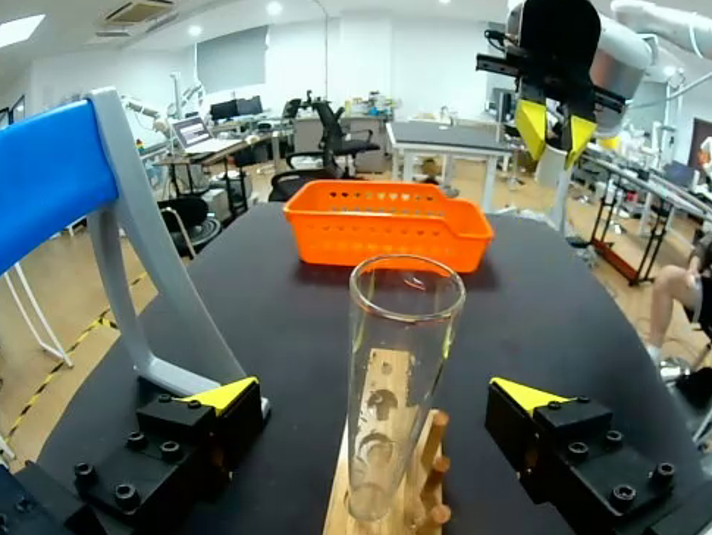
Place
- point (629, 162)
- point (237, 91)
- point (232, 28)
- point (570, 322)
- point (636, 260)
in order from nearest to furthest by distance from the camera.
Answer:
point (570, 322) → point (636, 260) → point (629, 162) → point (232, 28) → point (237, 91)

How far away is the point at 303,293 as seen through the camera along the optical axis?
0.40 metres

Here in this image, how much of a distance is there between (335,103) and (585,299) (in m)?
5.09

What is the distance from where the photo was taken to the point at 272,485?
189mm

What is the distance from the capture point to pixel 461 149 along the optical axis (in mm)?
1556

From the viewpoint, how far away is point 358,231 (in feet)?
1.36

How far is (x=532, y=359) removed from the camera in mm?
289

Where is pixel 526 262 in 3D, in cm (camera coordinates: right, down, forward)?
(28.2, -0.9, 46.4)

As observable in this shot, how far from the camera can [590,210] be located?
2967 mm

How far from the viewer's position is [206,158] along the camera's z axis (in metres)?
1.59

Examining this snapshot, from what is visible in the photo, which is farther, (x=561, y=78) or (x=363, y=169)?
(x=363, y=169)

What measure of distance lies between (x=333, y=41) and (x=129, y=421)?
5590 millimetres

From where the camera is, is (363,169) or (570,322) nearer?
(570,322)

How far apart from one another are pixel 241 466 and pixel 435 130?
231.9 centimetres

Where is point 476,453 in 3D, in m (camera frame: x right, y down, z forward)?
(0.096, 0.152, 0.207)

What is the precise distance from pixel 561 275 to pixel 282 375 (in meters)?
0.44

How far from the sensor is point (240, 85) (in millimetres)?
4782
